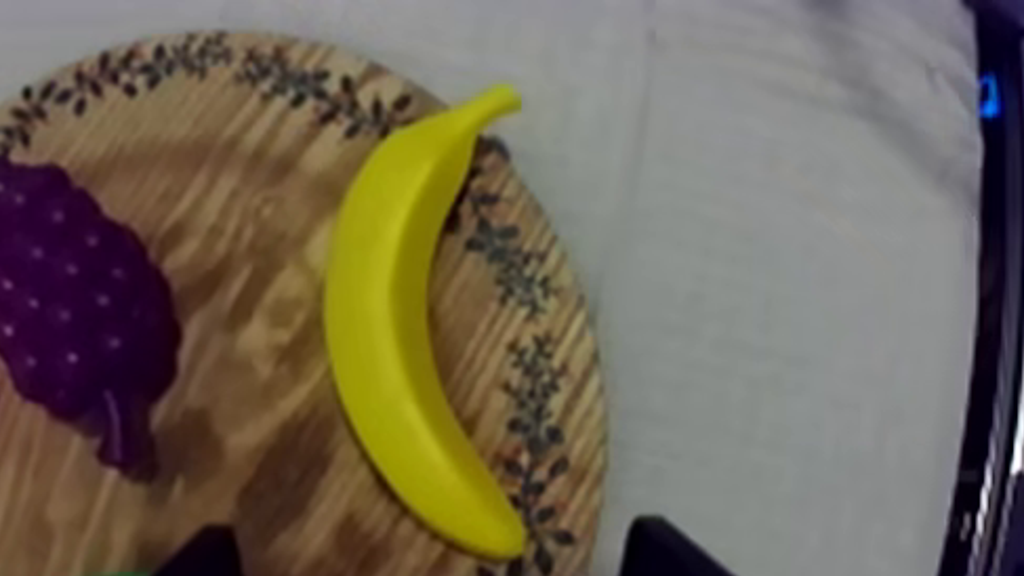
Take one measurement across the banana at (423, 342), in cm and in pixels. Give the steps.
True span ≈ 13.9 cm
Edges: (420, 119), (426, 525)
Span in the image = √((426 - 420)² + (525 - 119)²) = 406 px
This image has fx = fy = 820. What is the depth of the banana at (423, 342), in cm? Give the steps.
Distance from the camera = focal length × true span / span in the image = 820 × 13.9 / 406 = 28.1 cm
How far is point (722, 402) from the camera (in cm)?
29.1
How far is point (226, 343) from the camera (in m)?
0.307
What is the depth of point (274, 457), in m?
0.300
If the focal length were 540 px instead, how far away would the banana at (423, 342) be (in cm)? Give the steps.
Distance from the camera = focal length × true span / span in the image = 540 × 13.9 / 406 = 18.5 cm
